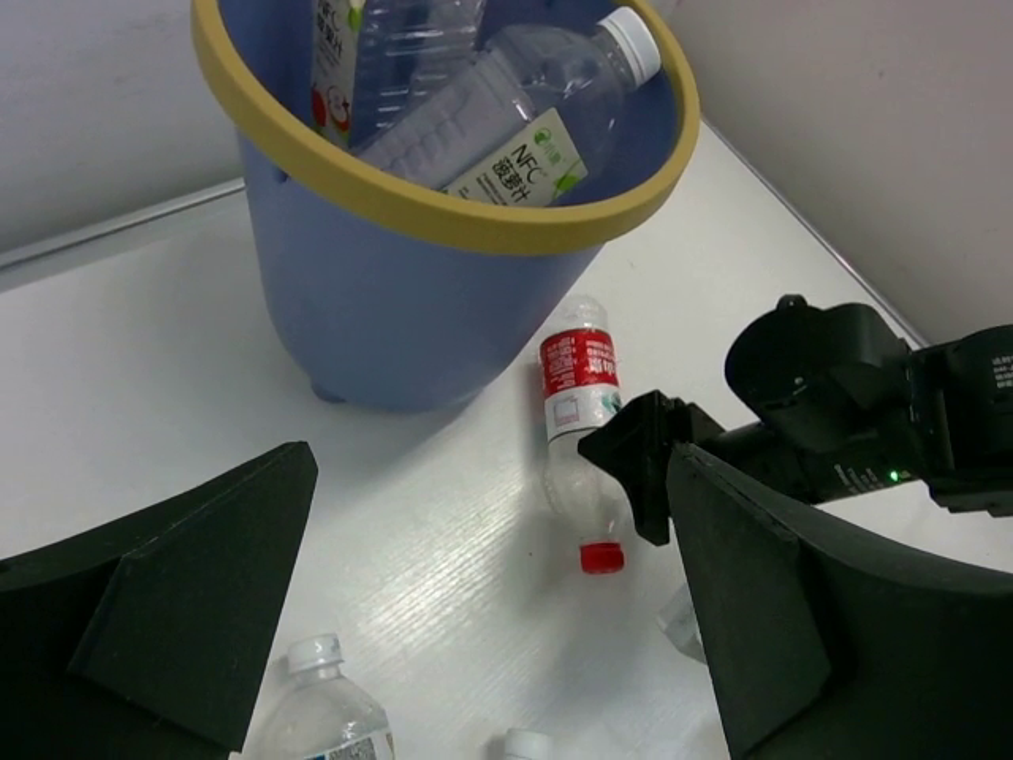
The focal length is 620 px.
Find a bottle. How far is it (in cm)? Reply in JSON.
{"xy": [518, 127], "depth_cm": 32.0}
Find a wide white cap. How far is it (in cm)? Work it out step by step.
Location: (322, 649)
Edges: (289, 658), (340, 646)
Size in the image = sqrt((340 - 289)^2 + (658 - 646)^2) = 52 px
Real size: about 2.9 cm
Distance from the camera = focal length * real size / size in the image = 620 * 2.9 / 52 = 34.6 cm
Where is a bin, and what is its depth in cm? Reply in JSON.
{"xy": [405, 292], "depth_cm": 31.7}
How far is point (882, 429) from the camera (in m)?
0.294
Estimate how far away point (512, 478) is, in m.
0.499
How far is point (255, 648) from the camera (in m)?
0.118
